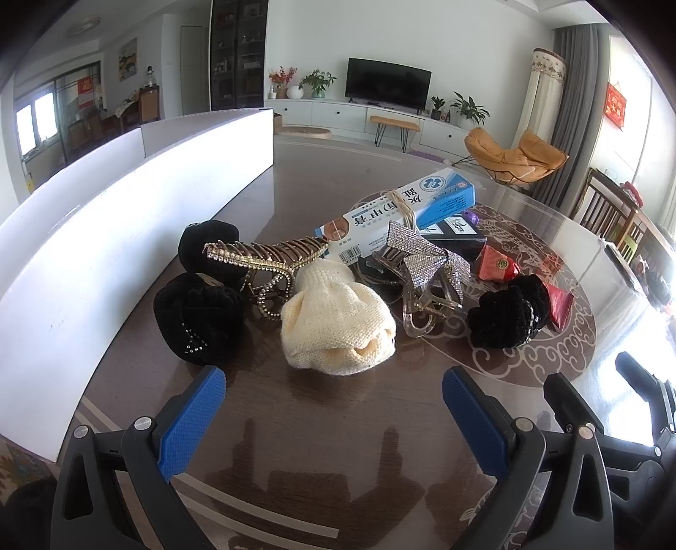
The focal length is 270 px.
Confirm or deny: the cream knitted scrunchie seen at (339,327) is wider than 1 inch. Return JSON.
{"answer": true}
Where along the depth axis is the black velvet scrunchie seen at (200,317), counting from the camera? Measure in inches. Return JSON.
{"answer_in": 6.8}
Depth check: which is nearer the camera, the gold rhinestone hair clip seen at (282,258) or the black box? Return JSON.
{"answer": "gold rhinestone hair clip"}
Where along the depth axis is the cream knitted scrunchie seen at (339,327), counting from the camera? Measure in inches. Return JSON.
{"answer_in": 5.9}
